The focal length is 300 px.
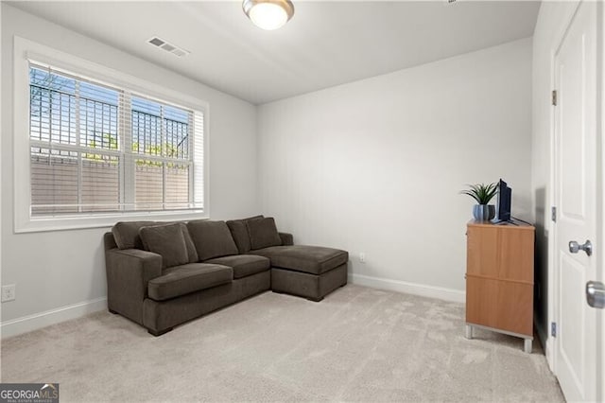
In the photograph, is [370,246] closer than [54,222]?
No

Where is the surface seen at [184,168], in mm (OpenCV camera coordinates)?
(-1538, -426, 3928)

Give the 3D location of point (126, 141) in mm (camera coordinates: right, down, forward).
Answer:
(-1895, -645, 3230)

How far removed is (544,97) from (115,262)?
382 centimetres

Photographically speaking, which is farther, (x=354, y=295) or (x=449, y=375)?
(x=354, y=295)

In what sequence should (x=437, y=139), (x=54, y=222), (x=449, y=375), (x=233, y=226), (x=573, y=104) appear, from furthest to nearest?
(x=233, y=226) → (x=437, y=139) → (x=54, y=222) → (x=449, y=375) → (x=573, y=104)

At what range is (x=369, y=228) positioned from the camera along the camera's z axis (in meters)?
3.84

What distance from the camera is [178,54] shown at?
3.19 metres

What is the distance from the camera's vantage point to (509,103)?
2.97 meters

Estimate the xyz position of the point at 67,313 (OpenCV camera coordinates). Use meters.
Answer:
(-2.13, 1.01, 2.72)

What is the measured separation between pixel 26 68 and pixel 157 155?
135 centimetres

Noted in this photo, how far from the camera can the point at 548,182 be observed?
203 centimetres

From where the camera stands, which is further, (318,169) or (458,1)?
(318,169)

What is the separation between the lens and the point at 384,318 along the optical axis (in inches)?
110

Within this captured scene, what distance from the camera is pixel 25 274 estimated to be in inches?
97.6

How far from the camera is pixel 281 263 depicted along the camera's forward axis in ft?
11.7

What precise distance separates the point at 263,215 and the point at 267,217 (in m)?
0.14

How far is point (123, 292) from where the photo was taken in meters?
2.68

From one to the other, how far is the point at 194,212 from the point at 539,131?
148 inches

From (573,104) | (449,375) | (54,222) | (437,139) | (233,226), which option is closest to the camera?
(573,104)

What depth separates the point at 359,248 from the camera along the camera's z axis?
3928 millimetres

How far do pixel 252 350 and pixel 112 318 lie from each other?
4.91 ft

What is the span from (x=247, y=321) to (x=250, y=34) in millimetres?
2648
